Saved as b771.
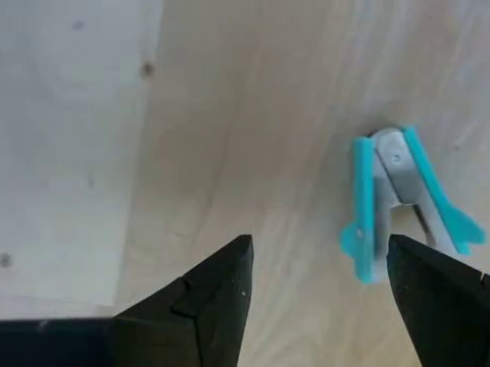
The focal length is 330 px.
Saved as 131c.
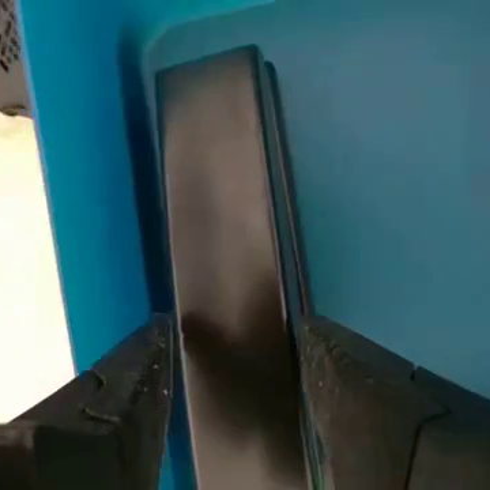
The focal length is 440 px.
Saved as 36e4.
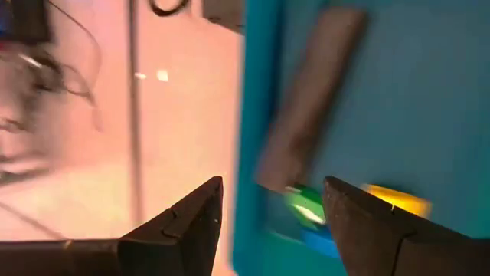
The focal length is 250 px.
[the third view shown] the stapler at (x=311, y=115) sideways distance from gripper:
3.5 centimetres right
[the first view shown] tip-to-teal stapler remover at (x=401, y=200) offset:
3.1 centimetres right, 1.0 centimetres up, 1.4 centimetres forward
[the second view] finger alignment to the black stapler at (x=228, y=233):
0.0 centimetres left, 1.8 centimetres up
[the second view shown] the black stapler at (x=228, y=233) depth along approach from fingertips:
1.9 centimetres
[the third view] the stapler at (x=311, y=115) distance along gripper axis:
7.4 centimetres
